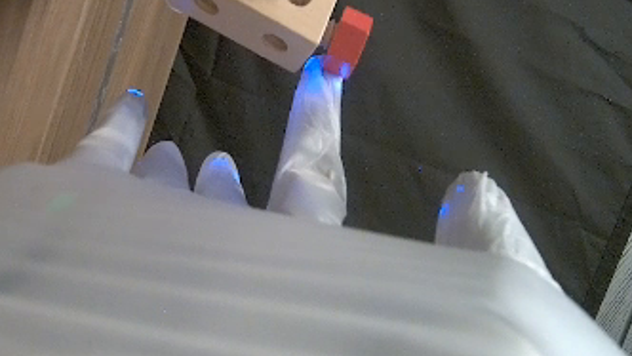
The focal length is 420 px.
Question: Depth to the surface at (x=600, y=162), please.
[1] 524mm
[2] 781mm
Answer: [2]

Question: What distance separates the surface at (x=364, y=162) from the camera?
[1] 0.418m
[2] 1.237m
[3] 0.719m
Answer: [3]

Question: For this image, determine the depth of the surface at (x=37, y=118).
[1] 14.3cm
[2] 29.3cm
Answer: [2]

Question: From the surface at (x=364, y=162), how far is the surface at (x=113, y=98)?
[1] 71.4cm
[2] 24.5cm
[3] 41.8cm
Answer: [3]

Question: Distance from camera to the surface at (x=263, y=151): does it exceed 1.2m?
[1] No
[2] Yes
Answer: [1]

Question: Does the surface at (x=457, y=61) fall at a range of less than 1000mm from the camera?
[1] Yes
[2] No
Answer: [1]

